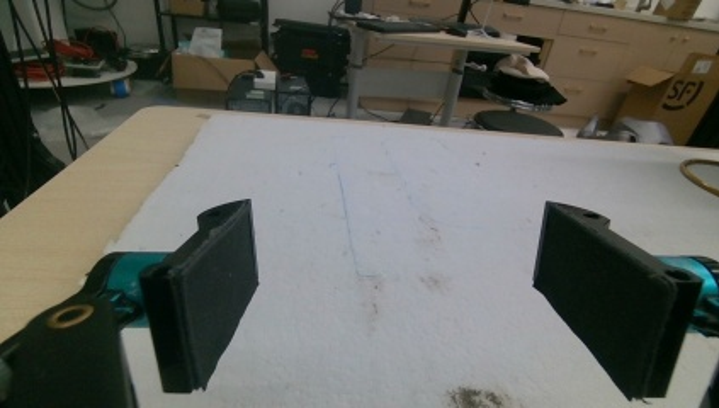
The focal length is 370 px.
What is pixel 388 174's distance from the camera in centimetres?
33.0

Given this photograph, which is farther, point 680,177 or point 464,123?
point 464,123

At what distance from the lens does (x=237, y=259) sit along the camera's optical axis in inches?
3.48

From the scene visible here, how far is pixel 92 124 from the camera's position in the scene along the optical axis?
1867 mm

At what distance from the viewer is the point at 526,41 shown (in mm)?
2564

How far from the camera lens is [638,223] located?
0.30 m

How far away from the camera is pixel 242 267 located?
0.300 feet

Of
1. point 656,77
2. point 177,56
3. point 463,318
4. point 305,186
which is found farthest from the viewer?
point 656,77

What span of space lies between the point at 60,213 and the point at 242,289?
24.4cm

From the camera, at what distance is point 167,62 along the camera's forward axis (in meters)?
2.55

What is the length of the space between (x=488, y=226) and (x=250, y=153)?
0.21 meters

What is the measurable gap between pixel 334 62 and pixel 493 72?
123.9cm

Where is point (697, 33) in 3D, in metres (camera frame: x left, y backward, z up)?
(-2.409, -2.609, 1.217)

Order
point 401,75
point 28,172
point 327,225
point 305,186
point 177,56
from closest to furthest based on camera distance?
1. point 327,225
2. point 305,186
3. point 28,172
4. point 401,75
5. point 177,56

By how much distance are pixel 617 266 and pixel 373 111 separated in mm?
2675

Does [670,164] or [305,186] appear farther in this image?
[670,164]

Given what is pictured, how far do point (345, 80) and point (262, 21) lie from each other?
28.23 inches

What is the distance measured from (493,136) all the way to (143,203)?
15.00 inches

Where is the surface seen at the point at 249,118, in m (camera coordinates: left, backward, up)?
(0.125, -0.417, 0.097)

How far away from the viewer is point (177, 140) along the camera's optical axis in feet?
1.24

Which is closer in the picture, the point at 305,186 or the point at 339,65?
the point at 305,186

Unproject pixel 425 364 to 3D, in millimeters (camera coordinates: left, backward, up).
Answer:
(-30, -166, -73)

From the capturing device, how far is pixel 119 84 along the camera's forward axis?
7.470 feet
